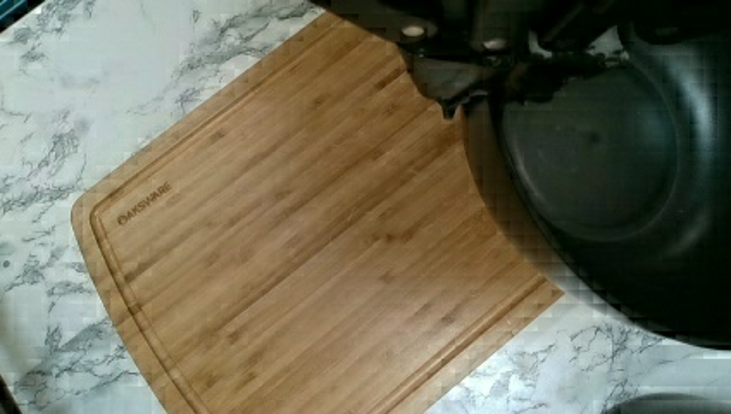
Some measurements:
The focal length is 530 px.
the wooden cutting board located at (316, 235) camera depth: 413mm
